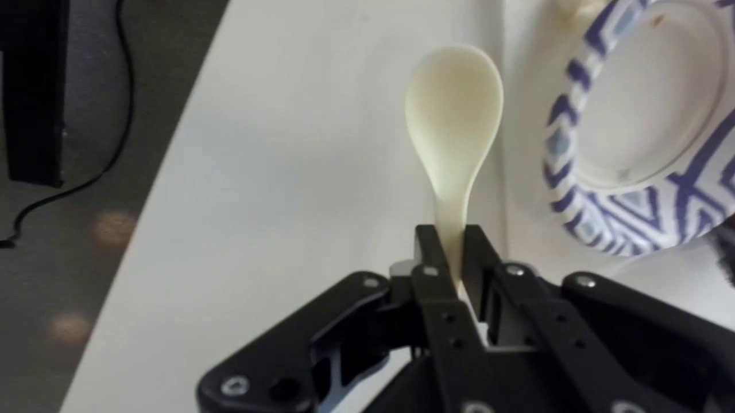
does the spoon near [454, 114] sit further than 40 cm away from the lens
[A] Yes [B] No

[B] No

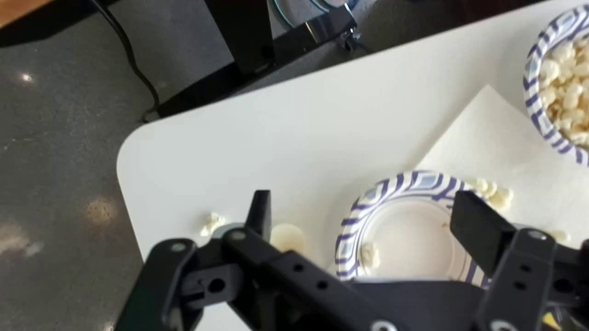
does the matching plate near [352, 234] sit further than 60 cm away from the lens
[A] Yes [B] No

[B] No

